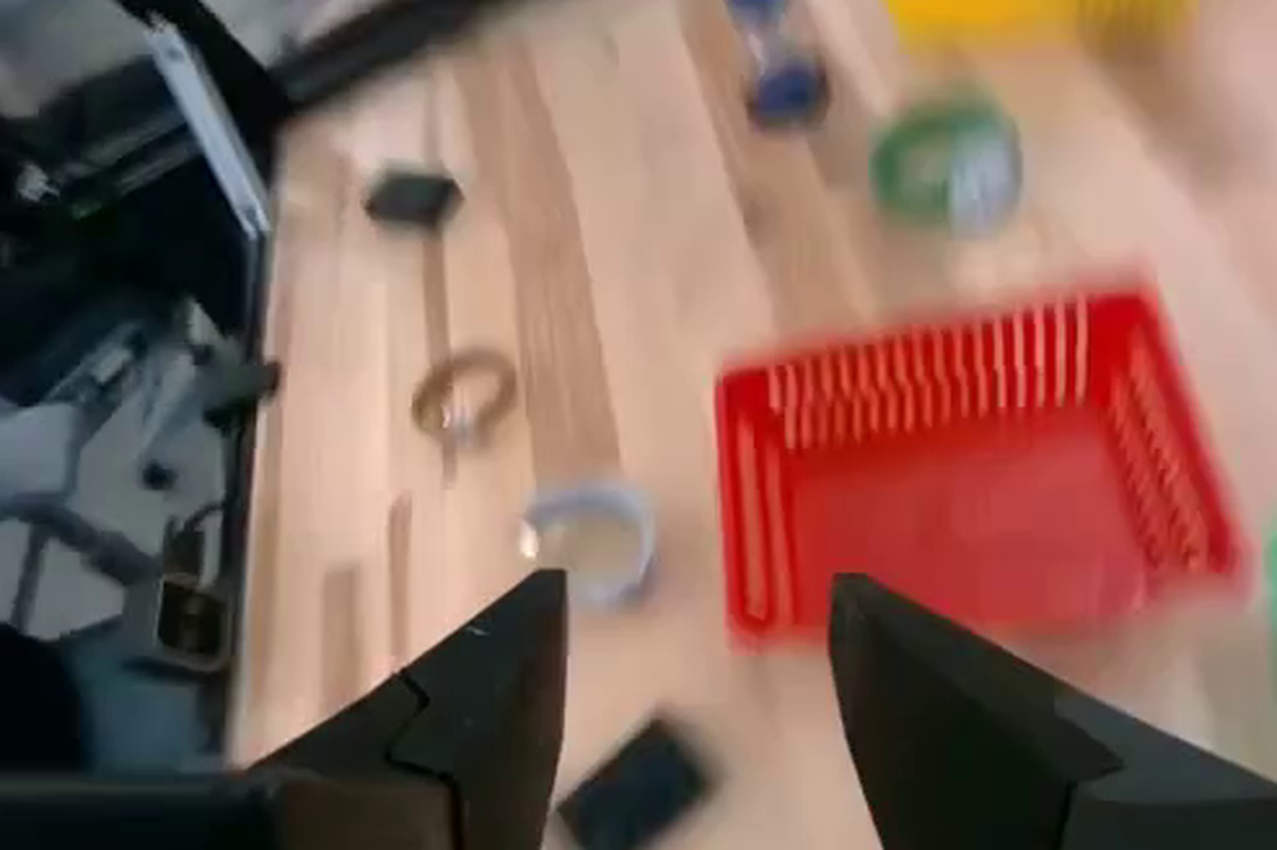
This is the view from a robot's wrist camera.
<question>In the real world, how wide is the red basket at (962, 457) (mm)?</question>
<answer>151</answer>
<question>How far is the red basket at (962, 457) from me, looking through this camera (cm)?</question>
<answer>33.5</answer>
